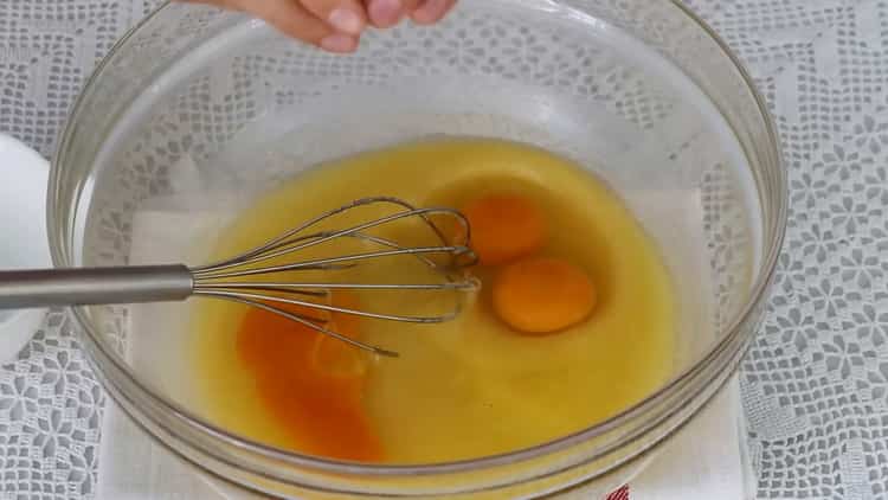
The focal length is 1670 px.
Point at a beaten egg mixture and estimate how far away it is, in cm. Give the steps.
Location: (477, 363)
Edges: (200, 373), (666, 270)
Apparent size = √((666 - 200)² + (373 - 270)²) = 477 px
True size ≈ 17.4 cm
Distance from the camera = focal length · true size / apparent size = 1670 · 17.4 / 477 = 60.9 cm
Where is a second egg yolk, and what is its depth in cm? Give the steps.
Location: (542, 295)
Edges: (493, 294), (597, 296)
Apparent size = √((597 - 493)² + (296 - 294)²) = 104 px
True size ≈ 3.9 cm
Distance from the camera = focal length · true size / apparent size = 1670 · 3.9 / 104 = 62.6 cm
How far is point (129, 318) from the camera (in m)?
0.603
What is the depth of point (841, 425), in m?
0.614
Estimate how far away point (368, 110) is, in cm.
68.9
